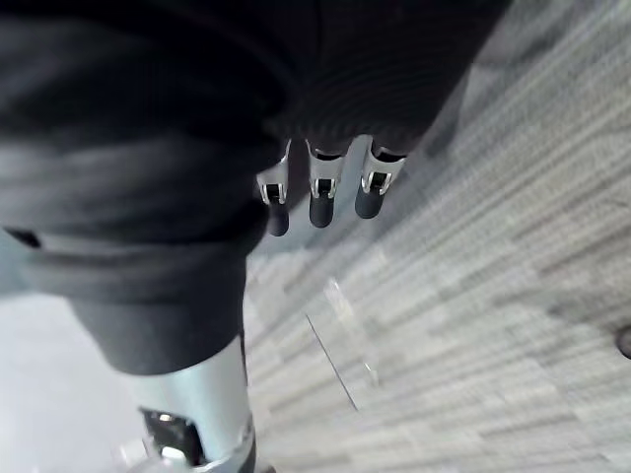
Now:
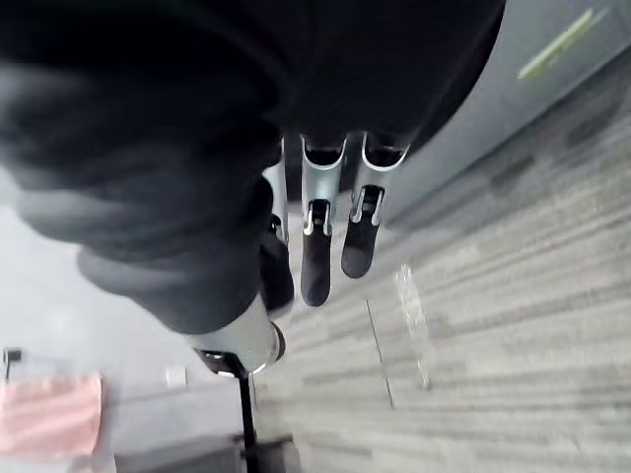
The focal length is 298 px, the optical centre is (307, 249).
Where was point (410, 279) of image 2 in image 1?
[339, 290]
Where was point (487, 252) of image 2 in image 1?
[393, 256]
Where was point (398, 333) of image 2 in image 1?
[342, 341]
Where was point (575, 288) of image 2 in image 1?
[463, 272]
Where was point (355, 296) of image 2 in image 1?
[296, 315]
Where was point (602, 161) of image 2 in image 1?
[456, 167]
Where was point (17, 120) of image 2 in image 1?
on the gripper
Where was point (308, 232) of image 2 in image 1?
moved
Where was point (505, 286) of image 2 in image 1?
[413, 281]
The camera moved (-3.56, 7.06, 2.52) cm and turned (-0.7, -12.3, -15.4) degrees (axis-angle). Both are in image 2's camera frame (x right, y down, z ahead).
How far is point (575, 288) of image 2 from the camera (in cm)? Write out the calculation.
Same point in image 1: (463, 272)
Lens distortion: small
With the camera's turn undone = (463, 272) rotated by (0.7, 12.3, 15.4) degrees = (541, 328)
Disparity in y = 328 - 288 = 40 px
Pixels from centre = 328 - 249 = 79 px
Depth = (focal length × move down - pixels from centre × move ahead) / disparity = (298 × 7.06 - 79 × 2.52) / 40 = (2103.88 - 199.08) / 40 = 1904.8 / 40 = 47.6 cm
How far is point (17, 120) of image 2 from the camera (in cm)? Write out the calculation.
Same point in image 1: it moves with the camera, so can't triangulate
Estimated depth ≈ 4.4 cm
